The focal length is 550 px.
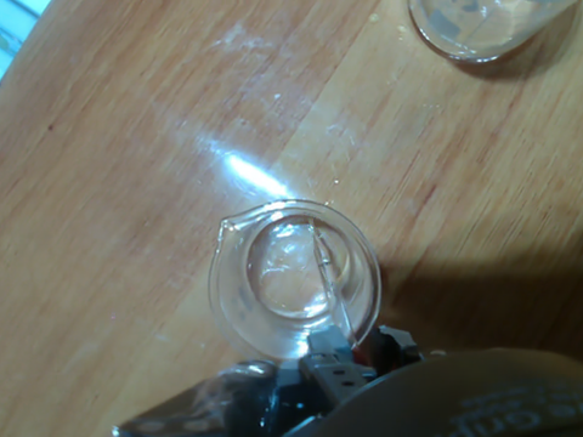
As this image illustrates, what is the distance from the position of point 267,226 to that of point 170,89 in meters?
0.099

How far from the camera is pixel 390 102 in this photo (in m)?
0.315

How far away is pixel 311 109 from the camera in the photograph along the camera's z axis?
31.7 cm

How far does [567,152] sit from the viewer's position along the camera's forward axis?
31.2cm

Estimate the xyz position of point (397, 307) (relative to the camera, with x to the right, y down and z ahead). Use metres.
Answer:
(0.060, 0.051, 0.314)

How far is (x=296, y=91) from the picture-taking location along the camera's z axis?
1.040ft

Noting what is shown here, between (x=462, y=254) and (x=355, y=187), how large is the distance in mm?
70

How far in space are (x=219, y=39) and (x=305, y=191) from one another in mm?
101

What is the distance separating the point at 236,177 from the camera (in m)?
0.318

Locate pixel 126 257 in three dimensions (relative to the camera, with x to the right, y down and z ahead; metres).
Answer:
(-0.097, 0.023, 0.320)

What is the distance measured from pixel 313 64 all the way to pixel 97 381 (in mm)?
224

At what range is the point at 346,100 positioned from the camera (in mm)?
316

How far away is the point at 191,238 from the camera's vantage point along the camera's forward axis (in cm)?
31.8

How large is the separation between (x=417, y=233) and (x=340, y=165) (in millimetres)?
58

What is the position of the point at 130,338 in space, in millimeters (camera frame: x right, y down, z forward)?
(-95, 70, 319)

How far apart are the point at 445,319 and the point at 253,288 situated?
109 millimetres

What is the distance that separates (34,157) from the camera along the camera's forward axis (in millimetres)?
322

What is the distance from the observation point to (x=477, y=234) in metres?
0.313
